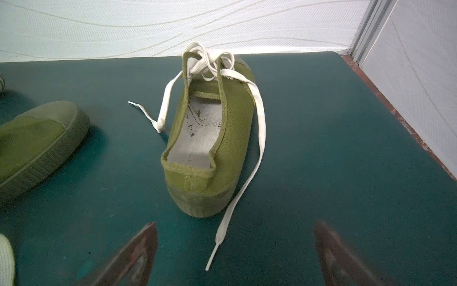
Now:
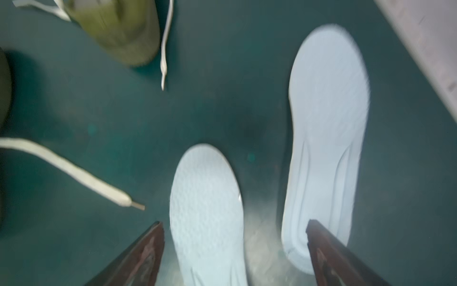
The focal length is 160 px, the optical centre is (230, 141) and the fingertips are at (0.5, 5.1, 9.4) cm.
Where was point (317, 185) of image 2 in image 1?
out of view
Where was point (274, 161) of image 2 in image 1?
out of view
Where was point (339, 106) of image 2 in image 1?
out of view
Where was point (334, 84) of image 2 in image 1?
out of view
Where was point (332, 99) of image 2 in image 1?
out of view
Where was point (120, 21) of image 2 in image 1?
[207, 187]
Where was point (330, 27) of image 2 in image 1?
out of view
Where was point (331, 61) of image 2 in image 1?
out of view
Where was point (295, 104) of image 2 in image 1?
out of view
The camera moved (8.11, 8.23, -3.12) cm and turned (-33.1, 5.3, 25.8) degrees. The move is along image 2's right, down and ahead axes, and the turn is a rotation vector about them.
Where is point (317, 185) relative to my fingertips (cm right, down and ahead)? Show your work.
Match in image 1: out of view, so can't triangulate
Estimated depth: about 17.6 cm
Right of the camera: about 9.6 cm
Down from the camera: about 4.6 cm
Offset = (right, down, depth) - fingertips = (9.6, 4.6, 17.6) - (0.5, 5.1, 9.4) = (9.1, -0.5, 8.2) cm
Would closing now pinch that exact spot? no
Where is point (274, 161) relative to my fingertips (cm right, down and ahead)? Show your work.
Match in image 1: out of view, so can't triangulate
Estimated depth: about 19.1 cm
Right of the camera: about 5.2 cm
Down from the camera: about 2.2 cm
Offset = (right, down, depth) - fingertips = (5.2, 2.2, 19.1) - (0.5, 5.1, 9.4) = (4.7, -2.9, 9.7) cm
Would closing now pinch that exact spot? no
